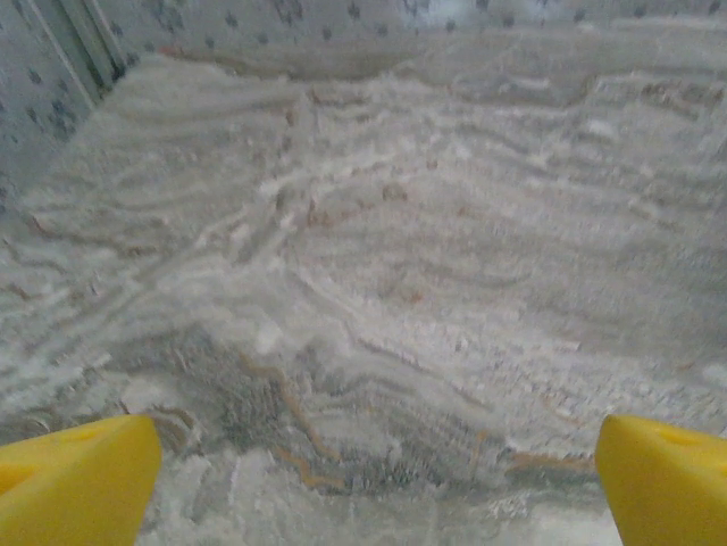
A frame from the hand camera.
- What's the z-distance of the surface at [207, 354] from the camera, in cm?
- 19.0 cm
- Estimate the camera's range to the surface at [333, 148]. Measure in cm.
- 28.5 cm
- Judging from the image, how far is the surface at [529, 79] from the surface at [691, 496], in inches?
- 12.7 in
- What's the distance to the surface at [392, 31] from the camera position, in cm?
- 41.1 cm
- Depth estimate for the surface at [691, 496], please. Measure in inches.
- 2.6 in
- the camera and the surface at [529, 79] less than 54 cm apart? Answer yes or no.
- yes
